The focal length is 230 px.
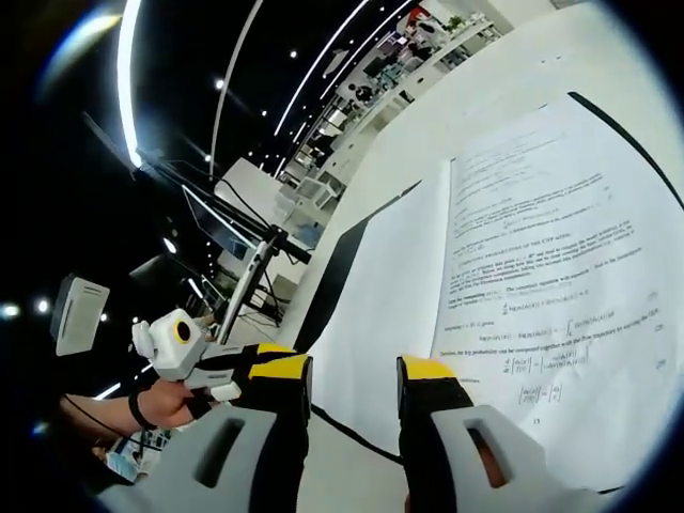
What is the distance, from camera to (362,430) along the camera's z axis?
0.449 ft

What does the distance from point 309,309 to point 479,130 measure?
0.398 m

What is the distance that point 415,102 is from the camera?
709mm

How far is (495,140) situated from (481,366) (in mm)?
222

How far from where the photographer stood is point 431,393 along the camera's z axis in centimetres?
7.4

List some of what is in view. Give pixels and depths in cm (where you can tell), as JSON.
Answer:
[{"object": "printed page", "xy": [545, 268]}, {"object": "black folder", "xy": [337, 268], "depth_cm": 39.1}]

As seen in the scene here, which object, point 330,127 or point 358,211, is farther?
point 330,127

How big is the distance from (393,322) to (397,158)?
406mm

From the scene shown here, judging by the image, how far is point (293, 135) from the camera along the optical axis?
4.803m

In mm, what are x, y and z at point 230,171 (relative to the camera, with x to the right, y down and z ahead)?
(-2584, -1931, 4094)

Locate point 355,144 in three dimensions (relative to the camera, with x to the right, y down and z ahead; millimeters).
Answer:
(55, -1316, 2316)

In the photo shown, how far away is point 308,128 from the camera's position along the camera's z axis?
4837 mm

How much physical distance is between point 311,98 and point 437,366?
6127 mm

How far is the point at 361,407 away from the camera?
15.4 cm

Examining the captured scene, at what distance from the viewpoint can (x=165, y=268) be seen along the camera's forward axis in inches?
50.63

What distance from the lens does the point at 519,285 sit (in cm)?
10.2

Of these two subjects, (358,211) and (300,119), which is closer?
(358,211)
